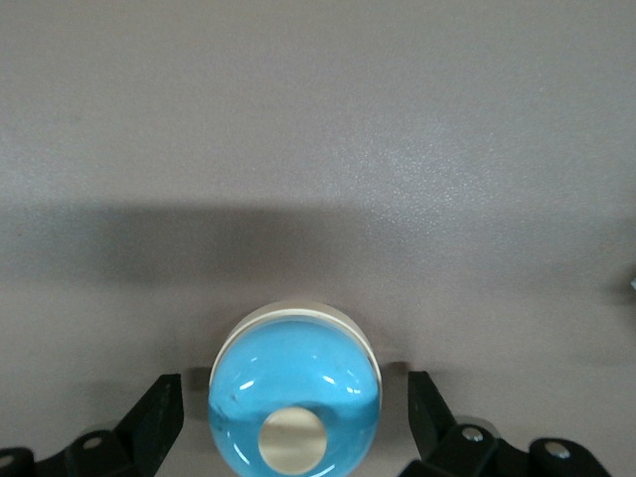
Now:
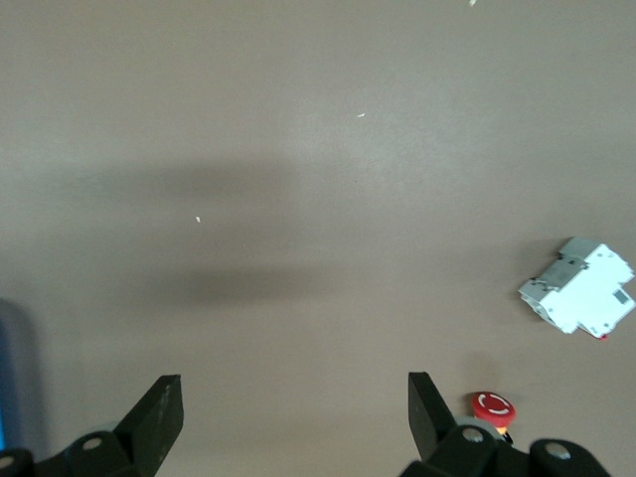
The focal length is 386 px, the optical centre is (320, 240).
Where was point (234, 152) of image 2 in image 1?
out of view
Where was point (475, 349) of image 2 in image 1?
[521, 421]
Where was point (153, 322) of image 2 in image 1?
out of view
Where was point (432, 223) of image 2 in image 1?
[431, 94]
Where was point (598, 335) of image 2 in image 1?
out of view
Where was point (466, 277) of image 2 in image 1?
[508, 238]
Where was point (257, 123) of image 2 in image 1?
out of view
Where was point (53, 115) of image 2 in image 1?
out of view
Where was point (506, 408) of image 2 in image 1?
out of view
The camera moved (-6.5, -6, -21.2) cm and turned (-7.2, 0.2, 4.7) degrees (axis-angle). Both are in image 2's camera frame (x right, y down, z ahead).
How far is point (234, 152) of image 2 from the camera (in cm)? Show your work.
In image 1: out of view, so can't triangulate
Estimated depth ≈ 32.8 cm
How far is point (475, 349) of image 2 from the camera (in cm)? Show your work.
In image 1: (521, 421)
Lens distortion: small
With the camera's turn undone = (521, 421) rotated by (7.2, -0.2, -4.7) degrees = (522, 349)
Shift in x = 522 − 475 = 47 px
Pixels from centre = 522 − 320 = 202 px
Depth = (focal length × move right − pixels from centre × move ahead) ÷ shift = (386 × (-6.5) − 202 × (-21.2)) ÷ 47 = (-2509 − (-4282.4)) ÷ 47 = 1773.4 ÷ 47 = 37.7 cm
